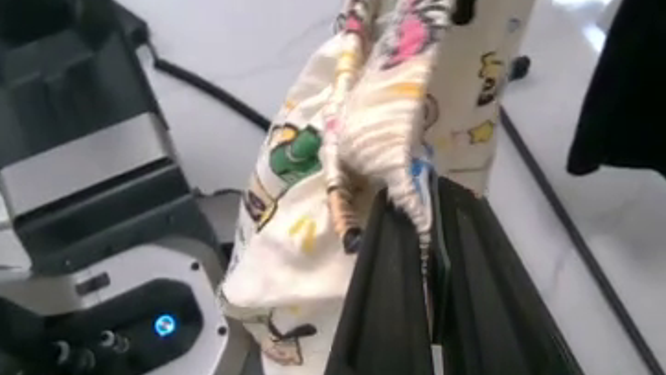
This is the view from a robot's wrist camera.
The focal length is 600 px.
**Question:** depth from camera for the surface at x=654, y=219
Tell me briefly.
**Answer:** The distance from the camera to the surface at x=654, y=219 is 113 centimeters.

**Question:** What is the depth value of the surface at x=659, y=8? Tell me briefly.
**Answer:** Measured from the camera, the surface at x=659, y=8 is 58 centimeters away.

**Question:** camera to the surface at x=284, y=59 distance pls
Tell me briefly.
**Answer:** From the viewpoint of this photo, the surface at x=284, y=59 is 122 centimeters away.

**Question:** distance camera the surface at x=229, y=138
Tell me briefly.
**Answer:** The depth of the surface at x=229, y=138 is 112 centimeters.

